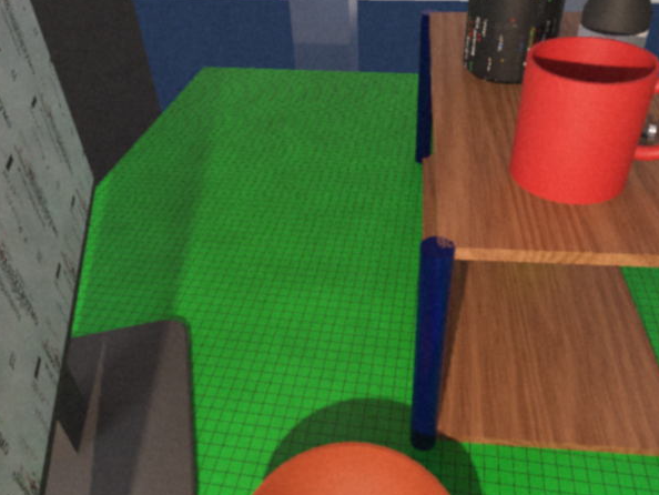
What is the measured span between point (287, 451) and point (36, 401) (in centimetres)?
19.5

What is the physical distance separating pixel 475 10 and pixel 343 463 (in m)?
0.39

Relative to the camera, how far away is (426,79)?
2.410ft

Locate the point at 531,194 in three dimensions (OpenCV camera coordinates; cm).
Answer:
(13.7, -3.6, 39.2)

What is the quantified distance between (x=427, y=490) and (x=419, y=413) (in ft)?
0.18

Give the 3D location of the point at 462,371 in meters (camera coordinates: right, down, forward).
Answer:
(0.119, 0.111, 0.526)

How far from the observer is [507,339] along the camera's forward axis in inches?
21.69

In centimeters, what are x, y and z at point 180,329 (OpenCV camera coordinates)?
(-14.7, 8.0, 58.4)

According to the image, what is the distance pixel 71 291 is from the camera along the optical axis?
0.51 metres

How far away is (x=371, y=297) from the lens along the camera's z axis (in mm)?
616

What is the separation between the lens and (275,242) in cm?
69.7

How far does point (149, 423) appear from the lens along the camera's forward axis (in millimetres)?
502

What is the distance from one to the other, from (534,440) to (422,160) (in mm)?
440

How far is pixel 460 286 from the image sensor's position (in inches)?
23.95

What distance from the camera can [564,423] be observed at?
1.573 ft

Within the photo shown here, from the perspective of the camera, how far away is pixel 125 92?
181.4 cm

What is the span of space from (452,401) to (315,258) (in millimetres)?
239
